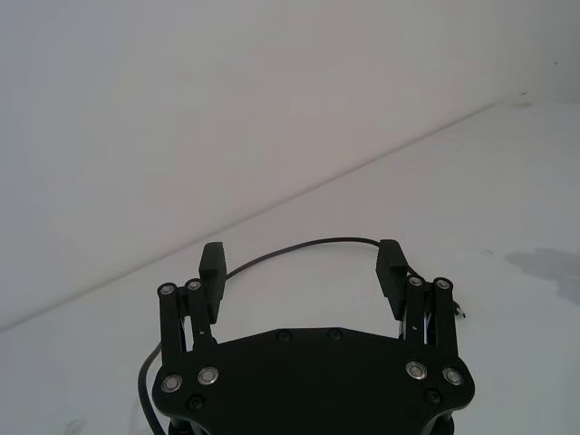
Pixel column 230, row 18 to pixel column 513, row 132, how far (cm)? 46.9
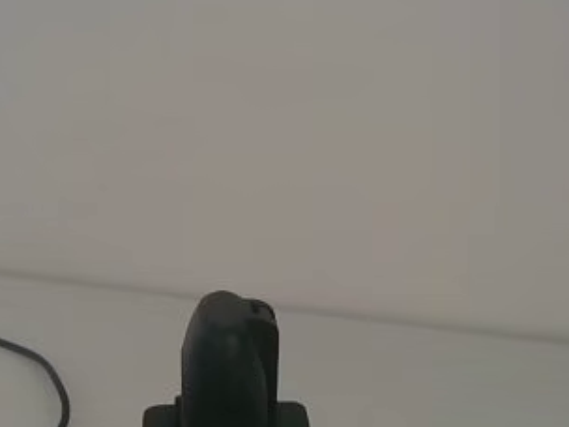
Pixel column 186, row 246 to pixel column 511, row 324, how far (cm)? 25.3
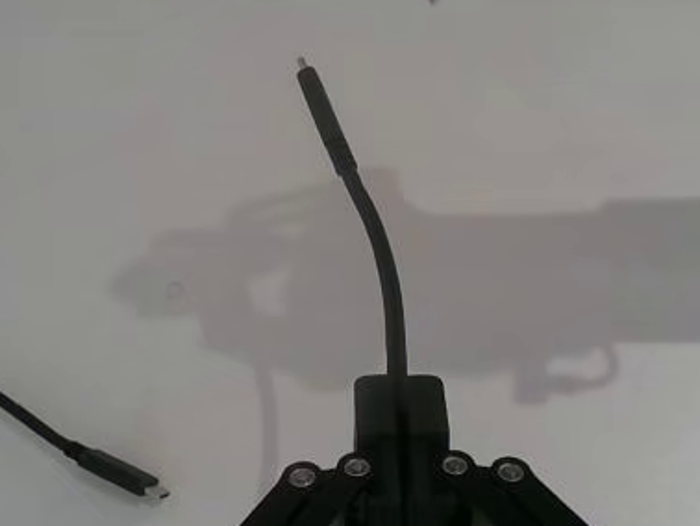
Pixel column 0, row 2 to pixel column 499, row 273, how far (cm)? 33.1
